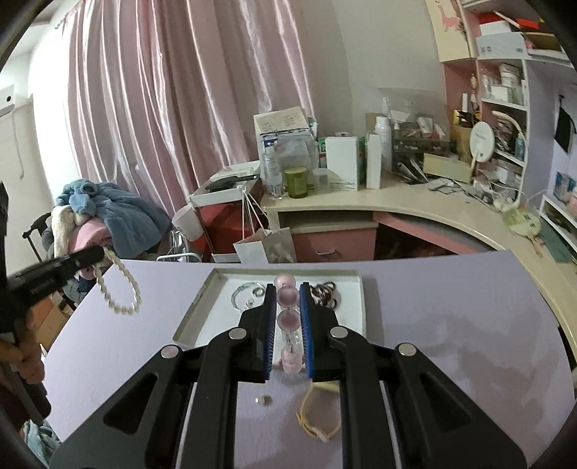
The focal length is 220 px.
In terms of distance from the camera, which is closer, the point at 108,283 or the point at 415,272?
the point at 415,272

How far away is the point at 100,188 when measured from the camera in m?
0.879

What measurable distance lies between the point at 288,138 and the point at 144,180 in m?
0.929

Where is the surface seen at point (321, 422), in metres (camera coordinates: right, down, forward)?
(0.040, 0.228, 0.197)

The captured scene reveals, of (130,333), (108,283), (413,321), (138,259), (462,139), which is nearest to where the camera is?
(413,321)

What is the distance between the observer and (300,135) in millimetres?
716

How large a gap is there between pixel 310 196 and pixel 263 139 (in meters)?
0.275

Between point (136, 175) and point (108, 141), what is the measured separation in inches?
12.60

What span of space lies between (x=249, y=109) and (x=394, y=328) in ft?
3.302

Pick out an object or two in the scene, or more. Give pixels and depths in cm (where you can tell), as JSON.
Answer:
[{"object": "cluttered pink desk", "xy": [397, 209], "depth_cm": 63.1}, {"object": "yellow bangle", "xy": [319, 415]}, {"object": "paper bag", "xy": [267, 245], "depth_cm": 71.8}, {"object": "clear bangle", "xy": [249, 294]}, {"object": "small earring", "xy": [264, 399], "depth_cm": 23.1}, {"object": "pink bead bracelet", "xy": [287, 298]}]

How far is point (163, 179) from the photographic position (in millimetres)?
1049

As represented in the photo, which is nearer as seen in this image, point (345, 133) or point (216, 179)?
point (216, 179)

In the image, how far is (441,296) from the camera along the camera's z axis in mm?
315

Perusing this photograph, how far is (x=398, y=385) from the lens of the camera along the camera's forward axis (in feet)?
0.183

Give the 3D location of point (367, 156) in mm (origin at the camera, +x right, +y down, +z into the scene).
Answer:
(272, -268, 695)

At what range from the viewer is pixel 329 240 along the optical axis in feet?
2.602

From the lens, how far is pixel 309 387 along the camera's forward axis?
242 mm

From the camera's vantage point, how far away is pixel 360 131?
93.6cm
